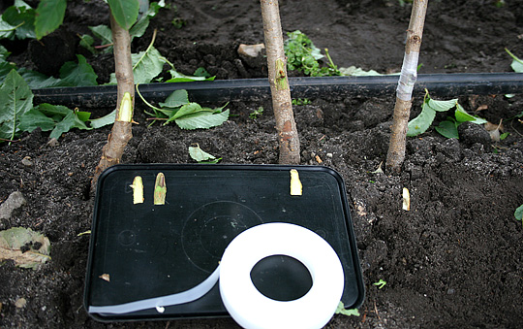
[INFO] depth of the green leaf at (202, 120): 813 mm
[INFO] the black plastic tray end-to-end length: 257 mm
[INFO] distance camera to the black plastic tray: 647 mm
